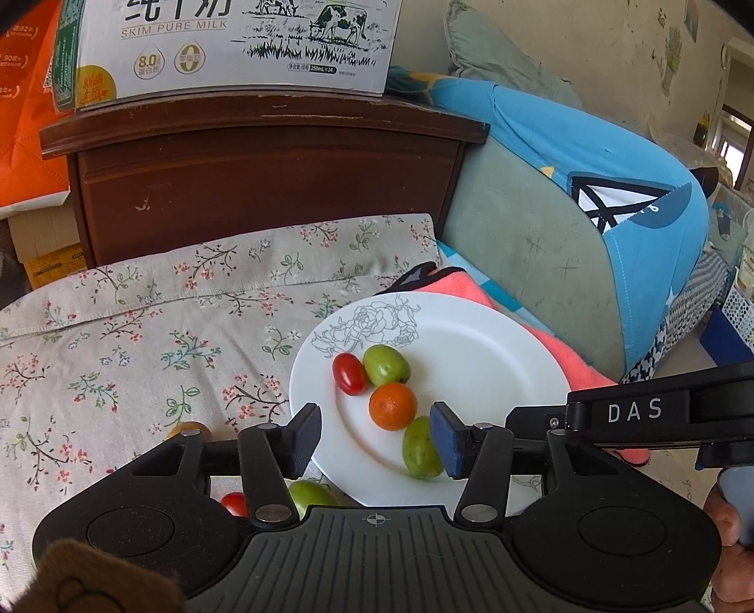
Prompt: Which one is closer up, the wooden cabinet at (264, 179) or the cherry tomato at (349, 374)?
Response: It looks like the cherry tomato is nearer.

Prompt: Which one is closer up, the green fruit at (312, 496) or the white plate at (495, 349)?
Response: It looks like the green fruit is nearer.

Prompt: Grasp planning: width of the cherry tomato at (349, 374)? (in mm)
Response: I'd say 21 millimeters.

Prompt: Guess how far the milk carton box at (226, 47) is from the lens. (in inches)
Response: Estimated at 9 inches.

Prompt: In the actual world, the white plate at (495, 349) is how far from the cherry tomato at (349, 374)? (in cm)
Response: ~13 centimeters

